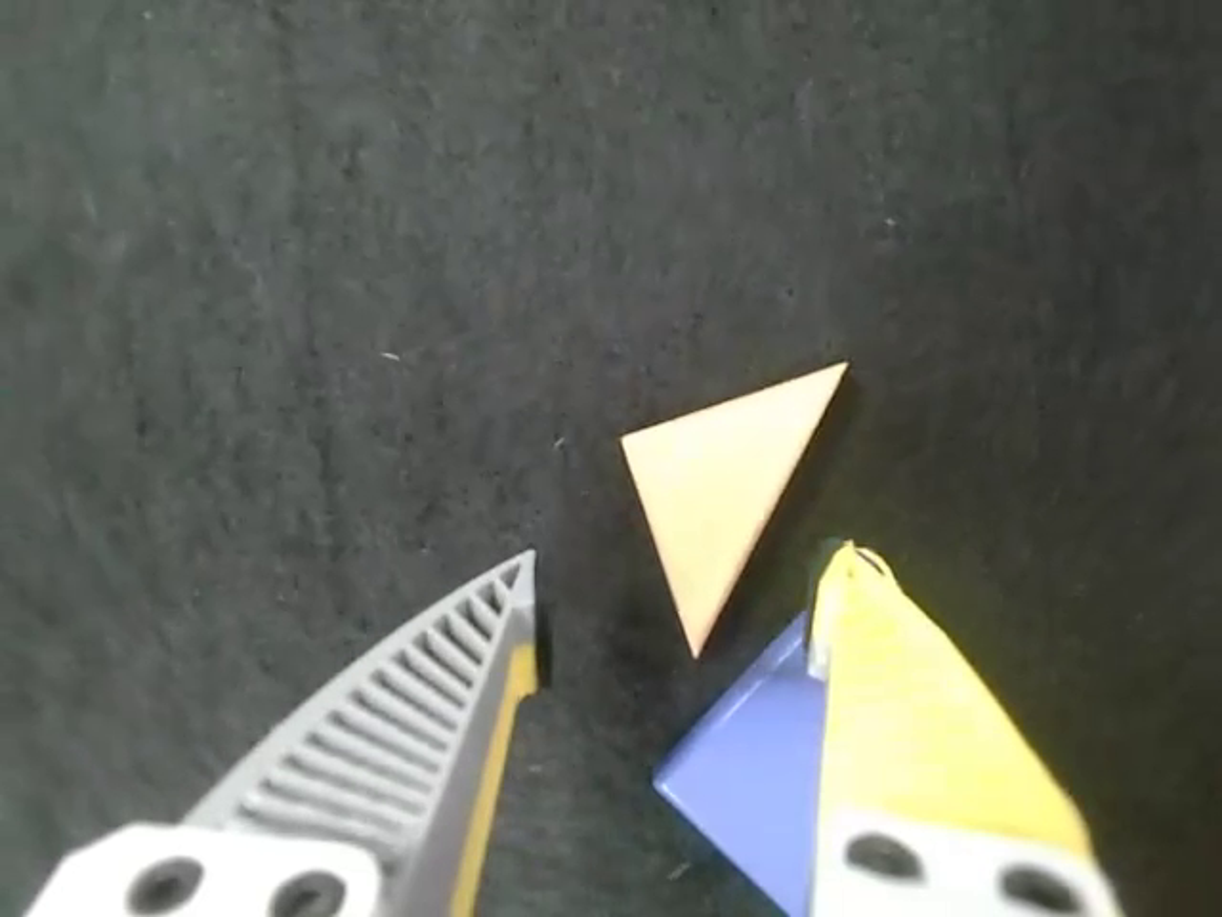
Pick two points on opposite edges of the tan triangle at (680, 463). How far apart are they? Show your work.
Actual size ≈ 2.4 cm
Opposite edges: (627, 435), (772, 511)
Size in the image = √((772 − 627)² + (511 − 435)²) = 164 px
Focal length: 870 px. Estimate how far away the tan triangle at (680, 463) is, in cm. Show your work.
Depth = focal length × actual size / size in the image = 870 × 2.4 / 164 = 12.7 cm
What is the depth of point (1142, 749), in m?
0.123
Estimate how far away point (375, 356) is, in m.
0.137
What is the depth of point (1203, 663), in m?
0.122
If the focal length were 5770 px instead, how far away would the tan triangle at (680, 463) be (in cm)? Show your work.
Depth = focal length × actual size / size in the image = 5770 × 2.4 / 164 = 84.4 cm
